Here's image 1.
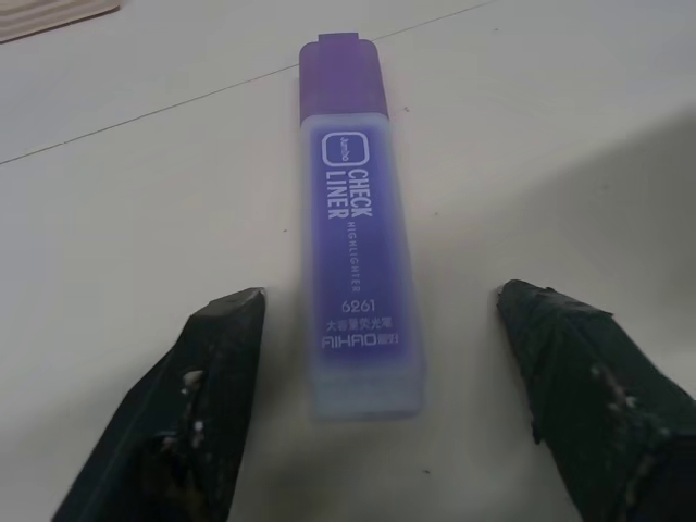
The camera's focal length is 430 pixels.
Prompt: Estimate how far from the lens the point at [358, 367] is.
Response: 3.3 in from the camera.

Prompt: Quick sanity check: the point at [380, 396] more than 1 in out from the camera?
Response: Yes

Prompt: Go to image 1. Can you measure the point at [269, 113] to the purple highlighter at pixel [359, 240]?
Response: Around 2.7 in.

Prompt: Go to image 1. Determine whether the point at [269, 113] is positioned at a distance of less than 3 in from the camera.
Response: No

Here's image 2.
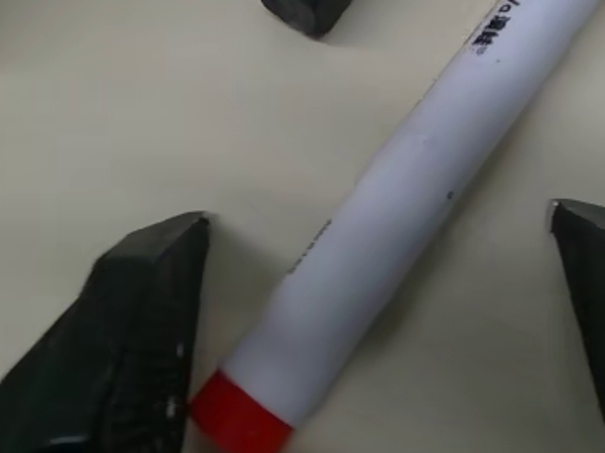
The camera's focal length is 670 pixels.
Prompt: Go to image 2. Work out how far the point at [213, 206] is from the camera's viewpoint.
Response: Around 4.0 in.

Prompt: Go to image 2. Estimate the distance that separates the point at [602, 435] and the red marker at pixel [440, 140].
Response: Around 1.8 in.

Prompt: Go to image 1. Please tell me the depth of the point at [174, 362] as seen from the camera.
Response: Around 2.7 in.

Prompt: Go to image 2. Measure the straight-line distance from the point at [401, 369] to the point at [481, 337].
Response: ~0.5 in

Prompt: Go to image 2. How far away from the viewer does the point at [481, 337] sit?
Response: It's roughly 3.9 in from the lens.

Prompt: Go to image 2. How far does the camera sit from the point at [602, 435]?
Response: 3.6 in.

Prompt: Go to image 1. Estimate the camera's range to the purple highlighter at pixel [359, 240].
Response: Approximately 3.8 in.

